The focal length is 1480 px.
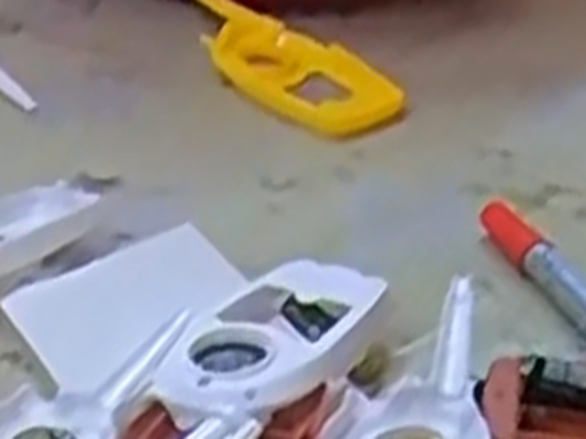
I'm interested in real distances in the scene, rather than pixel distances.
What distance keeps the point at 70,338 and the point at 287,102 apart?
0.752ft

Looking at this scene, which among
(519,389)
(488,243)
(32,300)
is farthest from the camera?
(488,243)

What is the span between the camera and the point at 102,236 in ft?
2.106

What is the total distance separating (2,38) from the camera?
818mm

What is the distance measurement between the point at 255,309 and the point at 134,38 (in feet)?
0.990

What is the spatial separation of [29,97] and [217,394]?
304mm

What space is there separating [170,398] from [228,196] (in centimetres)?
19.1

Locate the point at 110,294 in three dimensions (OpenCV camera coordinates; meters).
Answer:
(-0.073, 0.030, 0.592)

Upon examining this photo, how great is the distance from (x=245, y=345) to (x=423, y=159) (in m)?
0.223

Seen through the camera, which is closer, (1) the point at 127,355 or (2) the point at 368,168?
(1) the point at 127,355

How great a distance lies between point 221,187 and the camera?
0.691 metres

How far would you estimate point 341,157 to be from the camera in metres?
0.717

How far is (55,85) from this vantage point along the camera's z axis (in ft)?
2.524

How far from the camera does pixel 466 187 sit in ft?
2.310

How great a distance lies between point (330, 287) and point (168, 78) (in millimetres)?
241

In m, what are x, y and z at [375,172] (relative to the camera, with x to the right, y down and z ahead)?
(0.039, -0.022, 0.707)

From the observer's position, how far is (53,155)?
71.0 cm

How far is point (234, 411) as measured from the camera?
496mm

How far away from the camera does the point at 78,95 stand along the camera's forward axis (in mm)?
761

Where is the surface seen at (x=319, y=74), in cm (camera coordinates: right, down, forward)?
(1.4, -7.8, 80.2)

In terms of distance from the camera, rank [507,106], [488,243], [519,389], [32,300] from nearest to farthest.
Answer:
[519,389], [32,300], [488,243], [507,106]

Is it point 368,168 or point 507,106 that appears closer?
point 368,168

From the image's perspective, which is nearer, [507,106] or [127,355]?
[127,355]
